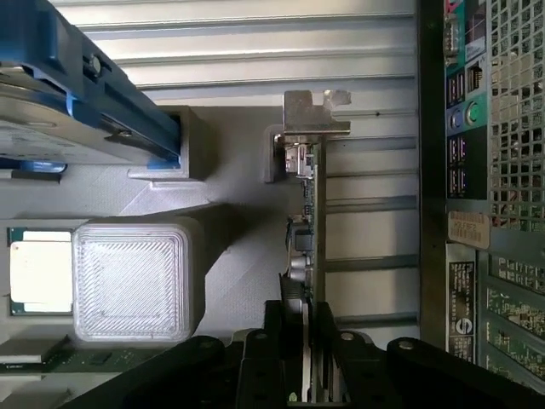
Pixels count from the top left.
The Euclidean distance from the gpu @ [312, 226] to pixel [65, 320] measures 0.171 metres.
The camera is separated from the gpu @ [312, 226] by 0.146 metres.
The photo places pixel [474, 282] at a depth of 0.208 metres.
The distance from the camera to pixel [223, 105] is 0.220 metres.
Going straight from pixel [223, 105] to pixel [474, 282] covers 0.196 metres.
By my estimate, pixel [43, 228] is 0.209 metres from the camera.
